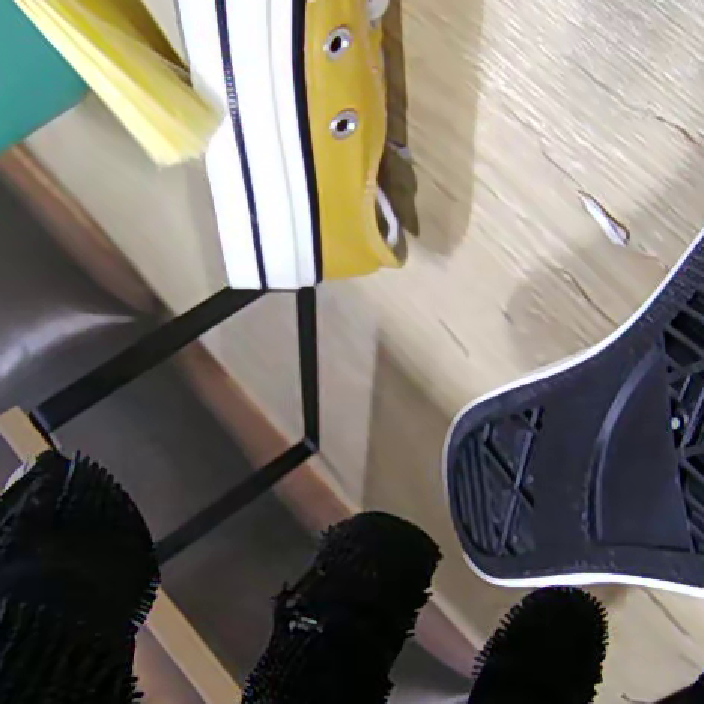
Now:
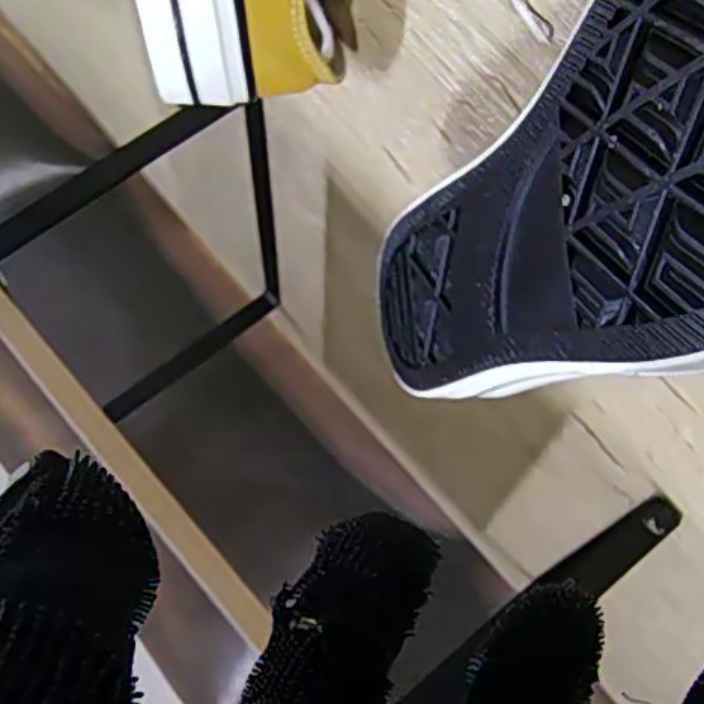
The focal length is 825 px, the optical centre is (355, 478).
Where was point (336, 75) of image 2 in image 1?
[399, 260]
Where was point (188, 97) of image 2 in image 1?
[256, 281]
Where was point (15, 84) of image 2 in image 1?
[64, 241]
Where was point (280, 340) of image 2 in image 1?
[317, 484]
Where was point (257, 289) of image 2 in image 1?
[297, 436]
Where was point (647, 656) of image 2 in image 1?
out of view
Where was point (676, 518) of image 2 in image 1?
out of view
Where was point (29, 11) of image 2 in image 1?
[81, 175]
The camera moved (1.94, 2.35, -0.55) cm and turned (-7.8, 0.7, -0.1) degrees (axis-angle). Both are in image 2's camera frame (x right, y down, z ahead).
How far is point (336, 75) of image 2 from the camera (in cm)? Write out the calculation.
Same point in image 1: (399, 260)
Lens distortion: small
Without the rotation = (399, 260) rotated by (7.8, -0.7, 0.1) degrees = (391, 135)
Disparity in y = 135 − 75 = 60 px
Pixels from centre = 135 − 478 = -343 px
Depth = (focal length × move down − pixels from centre × move ahead) ÷ disparity = (825 × 2.35 − (-343) × (-0.55)) ÷ 60 = (1938.75 − 188.65) ÷ 60 = 1750.1 ÷ 60 = 29.2 cm
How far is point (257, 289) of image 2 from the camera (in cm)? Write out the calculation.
Same point in image 1: (297, 436)
Lens distortion: small
Without the rotation = (297, 436) rotated by (7.8, -0.7, 0.1) degrees = (286, 322)
Disparity in y = 322 − 289 = 33 px
Pixels from centre = 322 − 478 = -156 px
Depth = (focal length × move down − pixels from centre × move ahead) ÷ disparity = (825 × 2.35 − (-156) × (-0.55)) ÷ 33 = (1938.75 − 85.8) ÷ 33 = 1852.95 ÷ 33 = 56.1 cm
